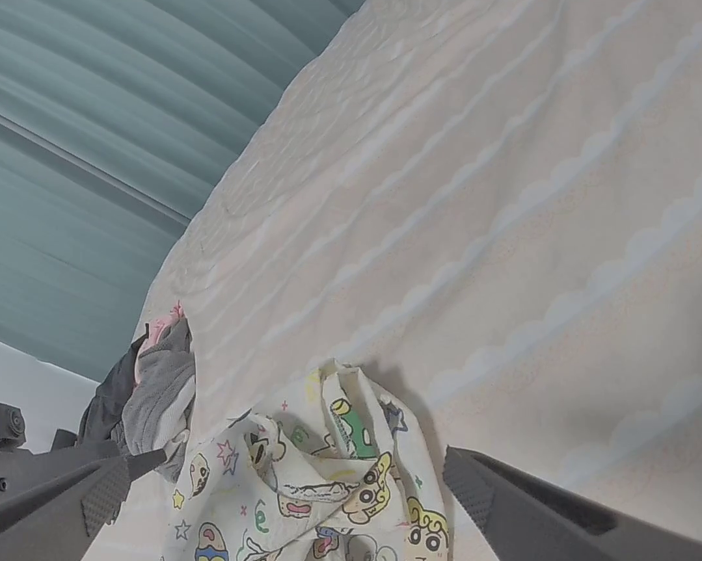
[request] Give me the depth of pixel [326, 277]. (in millimetres) A rough figure will do.
[reply] 368 millimetres
[request] Range to pixel [359, 539] (millimetres)? A rough figure will do.
[reply] 177 millimetres
[request] Any idea how far pixel [480, 204] is from pixel [359, 539] (millimetres)? A rough figure will do.
[reply] 250 millimetres
[request] depth of pixel [144, 2]
(in millimetres) A rough figure will do.
[reply] 917 millimetres
[request] Estimate how far from the lens pixel [480, 204] is. (in millimetres) A rough figure will do.
[reply] 262 millimetres
[request] Estimate the real-world distance between pixel [144, 2] and pixel [326, 277]. (in millimetres) A rough figure will do.
[reply] 1417 millimetres
[request] I'm trying to figure out how much farther back pixel [157, 69] is than pixel [408, 453]. Any idea (millimetres)? A rough figure will do.
[reply] 896 millimetres
[request] Please give distance of pixel [408, 453] from pixel [157, 69]. (in millimetres) A rough figure will do.
[reply] 1544 millimetres
